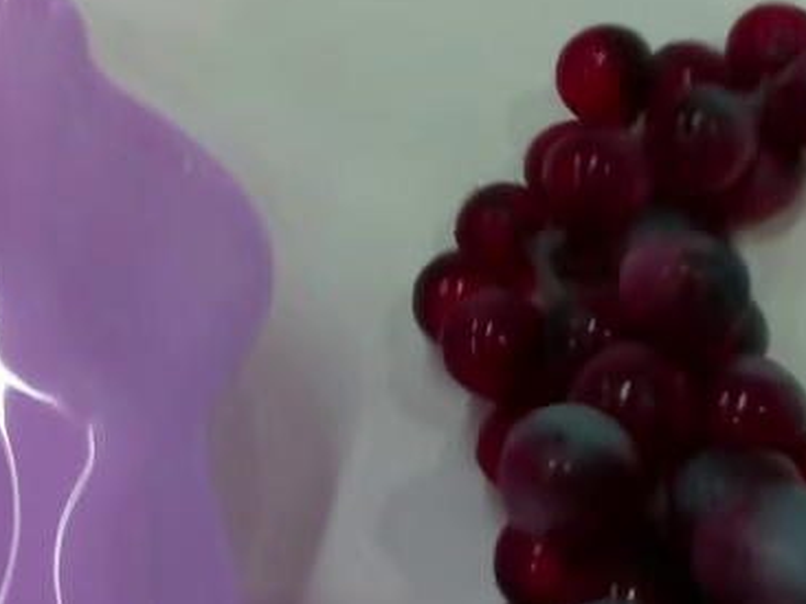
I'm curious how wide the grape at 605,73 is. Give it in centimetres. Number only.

1.7

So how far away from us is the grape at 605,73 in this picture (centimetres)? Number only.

24.1

